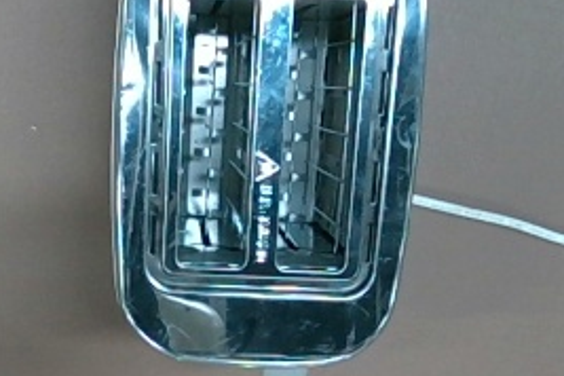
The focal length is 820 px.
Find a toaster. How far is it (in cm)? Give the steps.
Position in the image: (273, 113)
Edge pixels: (112, 109), (419, 130)
Size in pixels = sqrt((419 - 112)^2 + (130 - 109)^2) = 308 px
Actual size ≈ 15.6 cm
Distance from the camera = focal length * actual size / size in pixels = 820 * 15.6 / 308 = 41.5 cm
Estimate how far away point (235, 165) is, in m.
0.440
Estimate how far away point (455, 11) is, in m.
0.569
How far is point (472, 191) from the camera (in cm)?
59.5
